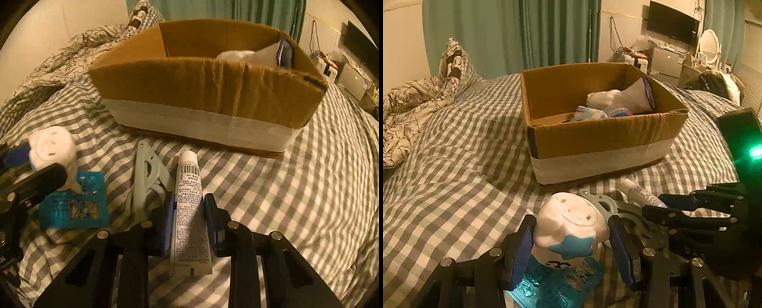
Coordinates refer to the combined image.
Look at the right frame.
Question: Of the two, the open cardboard box @ x=600, y=140 and the teal blister pack @ x=556, y=295, which is closest to the camera?
Answer: The teal blister pack

Question: Which one's further back, pixel x=612, y=304 or pixel x=491, y=147?
Answer: Pixel x=491, y=147

Question: Tell me which of pixel x=524, y=111 and the white figurine @ x=571, y=229 sits nearer to the lens.
Answer: The white figurine @ x=571, y=229

Question: Estimate depth: pixel x=570, y=157. (in m) Round it.
Answer: ~0.19 meters

Question: I'd like to know the distance between pixel x=570, y=157 and the white figurine @ x=571, y=229. (in m) Round it.
Answer: ~0.10 meters

